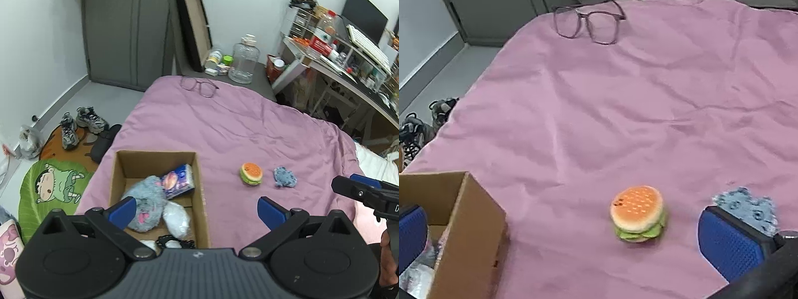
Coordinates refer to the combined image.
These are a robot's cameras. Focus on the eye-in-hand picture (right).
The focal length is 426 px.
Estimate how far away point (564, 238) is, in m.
0.41
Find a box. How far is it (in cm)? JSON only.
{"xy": [463, 242], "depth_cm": 35.9}
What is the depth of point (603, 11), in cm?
63.9
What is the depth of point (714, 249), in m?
0.11
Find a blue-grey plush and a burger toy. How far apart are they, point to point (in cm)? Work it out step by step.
Blue-grey plush: at (747, 205), depth: about 34.3 cm
Burger toy: at (637, 214), depth: about 37.2 cm
Offset across the image: about 9.7 cm
Depth offset = 37.2 - 34.3 = 2.9 cm
Straight-line distance = sqrt(offset across the image^2 + depth offset^2) = sqrt(9.7^2 + 2.9^2) = 10.1 cm
